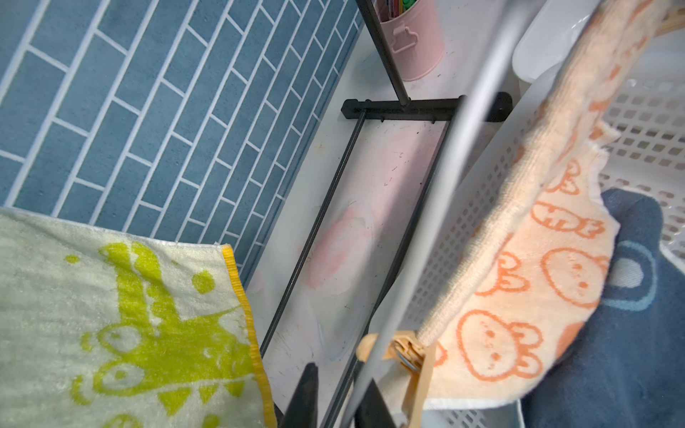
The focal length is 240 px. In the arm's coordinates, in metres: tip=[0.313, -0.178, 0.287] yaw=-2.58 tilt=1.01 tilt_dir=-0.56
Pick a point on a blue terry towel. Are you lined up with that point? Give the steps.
Blue terry towel: at (614, 382)
Going straight down, the gripper lands at: (457, 346)
Offset right in the image ≈ 0.115 m
Offset up in the image ≈ -0.019 m
Image right, in the arm's axes = (cos(yaw), sin(yaw)) = (cos(-2.58), sin(-2.58)) = (-0.846, -0.533)
Image up, in the arm's axes = (-sin(yaw), cos(yaw)) = (0.533, -0.846)
Move = offset right · image right + offset up · image up = 0.115 · (-0.846, -0.533) + (-0.019) · (0.533, -0.846) = (-0.107, -0.045) m
Target = tip + move = (0.313, -0.178) + (-0.107, -0.045) = (0.206, -0.223) m
Distance to move = √((-0.107)² + (-0.045)²) = 0.116 m
Lined up (within 0.02 m)? 0.116 ≥ 0.02, so no
